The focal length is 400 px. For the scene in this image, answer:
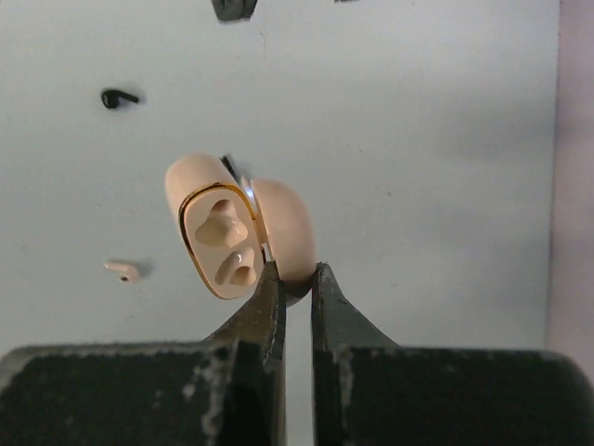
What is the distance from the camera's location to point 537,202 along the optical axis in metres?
0.518

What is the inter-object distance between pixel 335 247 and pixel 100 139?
0.251 meters

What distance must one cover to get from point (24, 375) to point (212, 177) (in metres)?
0.090

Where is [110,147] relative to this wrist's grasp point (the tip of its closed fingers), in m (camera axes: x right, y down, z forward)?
(-0.169, -0.086, 0.211)

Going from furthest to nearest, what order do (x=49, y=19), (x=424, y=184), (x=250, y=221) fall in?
(x=424, y=184), (x=49, y=19), (x=250, y=221)

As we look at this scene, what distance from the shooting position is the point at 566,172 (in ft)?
1.668

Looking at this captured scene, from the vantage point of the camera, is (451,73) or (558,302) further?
(558,302)

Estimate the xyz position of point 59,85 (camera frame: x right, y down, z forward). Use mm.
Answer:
(-205, -118, 346)

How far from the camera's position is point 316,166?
0.421 m

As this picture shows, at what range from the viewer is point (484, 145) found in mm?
487

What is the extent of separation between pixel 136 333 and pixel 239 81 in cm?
26.0

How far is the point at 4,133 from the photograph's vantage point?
1.099 ft

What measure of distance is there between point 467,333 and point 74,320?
436mm

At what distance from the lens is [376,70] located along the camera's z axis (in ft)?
1.434

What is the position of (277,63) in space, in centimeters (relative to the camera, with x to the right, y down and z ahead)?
(-2.0, -16.1, 40.3)

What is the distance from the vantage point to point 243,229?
0.121m

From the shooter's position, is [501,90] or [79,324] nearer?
[79,324]

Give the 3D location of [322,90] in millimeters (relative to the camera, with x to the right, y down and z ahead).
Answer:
(27, -139, 419)

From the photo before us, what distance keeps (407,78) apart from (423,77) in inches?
0.83

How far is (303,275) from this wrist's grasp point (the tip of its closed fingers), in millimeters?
22

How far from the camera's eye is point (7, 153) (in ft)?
1.104

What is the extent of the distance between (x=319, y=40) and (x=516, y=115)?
274 mm

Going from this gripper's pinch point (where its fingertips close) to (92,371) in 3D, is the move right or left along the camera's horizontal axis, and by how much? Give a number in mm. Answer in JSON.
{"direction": "left", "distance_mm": 19}

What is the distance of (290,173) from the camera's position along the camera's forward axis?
16.27 inches

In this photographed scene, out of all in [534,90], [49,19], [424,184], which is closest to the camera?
[49,19]

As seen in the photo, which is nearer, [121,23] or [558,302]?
[121,23]

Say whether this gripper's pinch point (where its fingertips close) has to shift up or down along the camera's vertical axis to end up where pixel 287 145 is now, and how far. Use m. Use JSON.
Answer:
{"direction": "up", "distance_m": 0.097}
